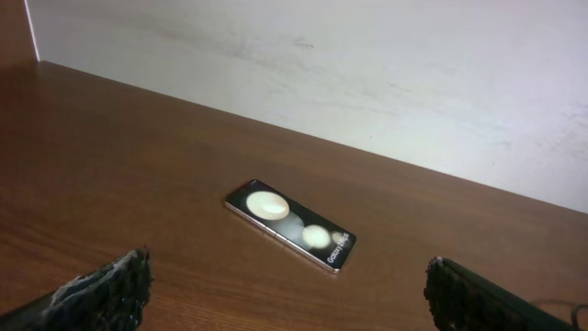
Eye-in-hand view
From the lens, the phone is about 36.8 centimetres away.
